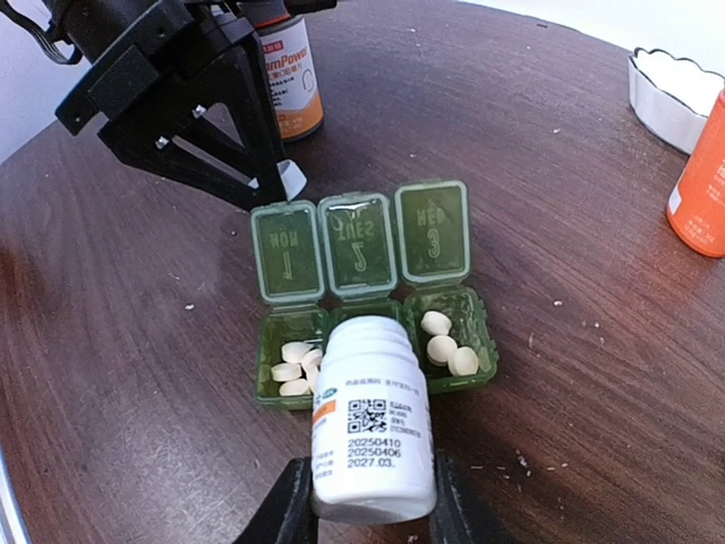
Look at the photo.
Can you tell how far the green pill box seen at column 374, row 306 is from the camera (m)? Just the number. 0.152
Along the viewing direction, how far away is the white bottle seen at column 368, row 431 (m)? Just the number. 0.082
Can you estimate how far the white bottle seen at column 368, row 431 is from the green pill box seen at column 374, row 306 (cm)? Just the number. 7.3
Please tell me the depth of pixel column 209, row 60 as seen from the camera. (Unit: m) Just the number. 0.117
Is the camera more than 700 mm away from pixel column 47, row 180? nope
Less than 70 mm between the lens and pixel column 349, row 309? nope
